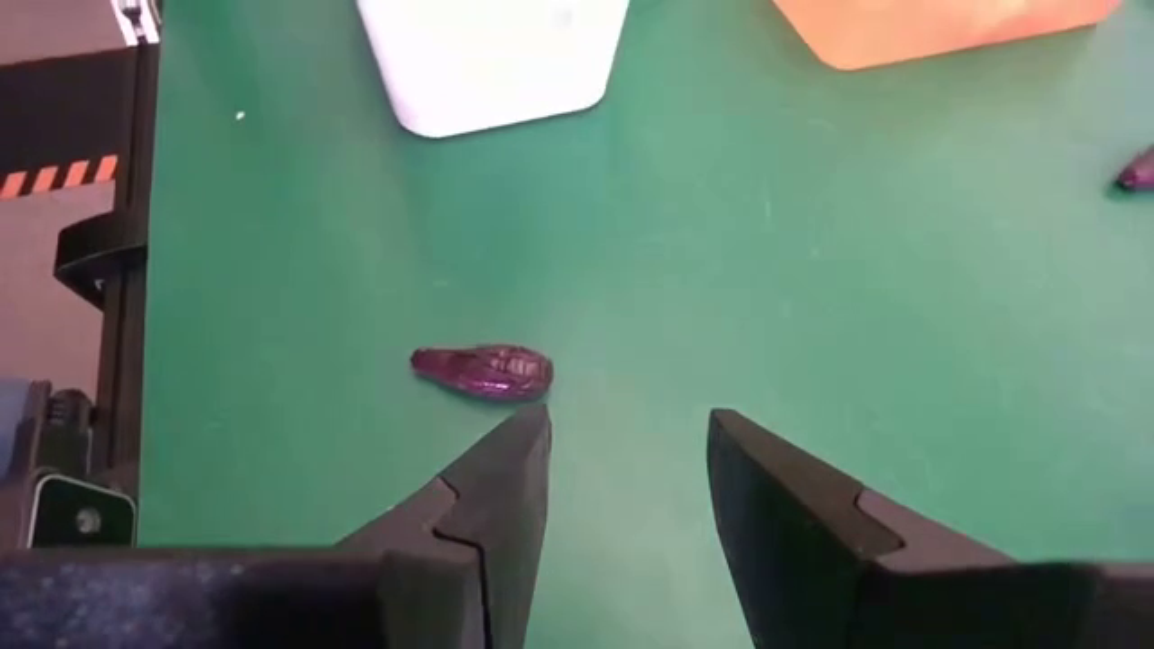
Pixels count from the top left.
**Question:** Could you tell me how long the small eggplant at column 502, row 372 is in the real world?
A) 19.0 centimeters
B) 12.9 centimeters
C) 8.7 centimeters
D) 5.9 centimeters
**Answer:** D) 5.9 centimeters

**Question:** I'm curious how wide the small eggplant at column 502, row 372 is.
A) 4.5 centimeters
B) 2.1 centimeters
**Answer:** B) 2.1 centimeters

